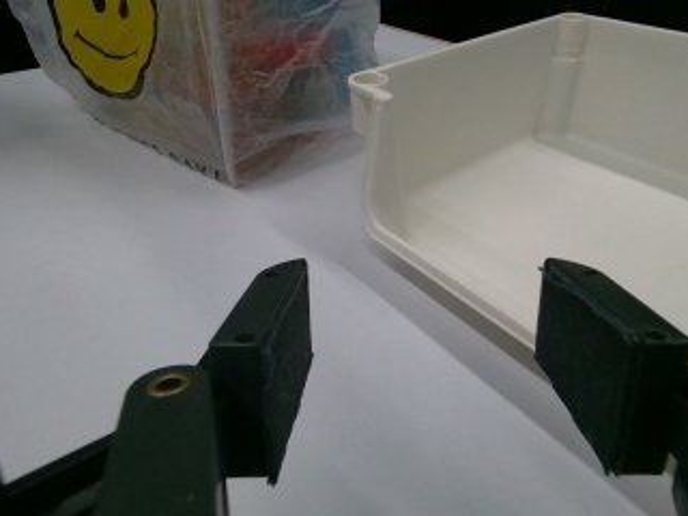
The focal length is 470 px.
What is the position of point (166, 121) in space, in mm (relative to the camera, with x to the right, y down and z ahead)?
(-116, -90, 319)

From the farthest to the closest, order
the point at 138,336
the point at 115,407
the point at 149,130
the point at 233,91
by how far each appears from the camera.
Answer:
the point at 149,130, the point at 233,91, the point at 138,336, the point at 115,407

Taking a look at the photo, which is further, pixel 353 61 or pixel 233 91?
pixel 353 61

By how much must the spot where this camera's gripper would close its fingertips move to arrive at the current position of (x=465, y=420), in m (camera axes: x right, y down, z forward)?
(0.026, 0.053, 0.057)

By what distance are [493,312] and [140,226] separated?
205 mm

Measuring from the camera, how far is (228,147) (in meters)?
0.288

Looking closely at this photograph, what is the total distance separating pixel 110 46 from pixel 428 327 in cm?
28.2

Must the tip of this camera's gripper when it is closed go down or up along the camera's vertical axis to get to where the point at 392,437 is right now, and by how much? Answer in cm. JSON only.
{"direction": "down", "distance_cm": 5.8}

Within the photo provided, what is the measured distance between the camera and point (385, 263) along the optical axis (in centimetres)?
24.1

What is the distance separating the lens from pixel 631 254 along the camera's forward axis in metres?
0.234

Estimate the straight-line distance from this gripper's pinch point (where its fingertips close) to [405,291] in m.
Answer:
0.114

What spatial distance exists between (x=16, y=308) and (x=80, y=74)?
21.5 cm

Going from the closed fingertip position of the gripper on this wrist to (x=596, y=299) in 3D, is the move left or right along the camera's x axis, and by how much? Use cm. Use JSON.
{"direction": "right", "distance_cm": 2.6}

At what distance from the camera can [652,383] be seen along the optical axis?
67 mm

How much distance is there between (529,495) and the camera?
0.478 ft

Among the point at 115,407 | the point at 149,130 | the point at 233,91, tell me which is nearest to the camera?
the point at 115,407

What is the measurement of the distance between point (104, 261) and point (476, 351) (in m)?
0.195

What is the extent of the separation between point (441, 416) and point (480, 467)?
0.023 meters

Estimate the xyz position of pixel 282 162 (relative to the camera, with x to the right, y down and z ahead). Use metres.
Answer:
(-0.041, -0.065, 0.322)

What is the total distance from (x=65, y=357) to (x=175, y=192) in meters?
0.132

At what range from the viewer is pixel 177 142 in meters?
0.324

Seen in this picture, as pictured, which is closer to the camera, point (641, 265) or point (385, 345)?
point (385, 345)

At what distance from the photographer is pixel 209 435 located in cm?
5.9

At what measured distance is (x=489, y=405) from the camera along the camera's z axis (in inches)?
6.79

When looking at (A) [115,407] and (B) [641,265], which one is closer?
(A) [115,407]

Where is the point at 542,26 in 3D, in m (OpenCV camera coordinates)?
(0.127, -0.148, 0.287)

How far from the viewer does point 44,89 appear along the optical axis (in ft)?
1.510
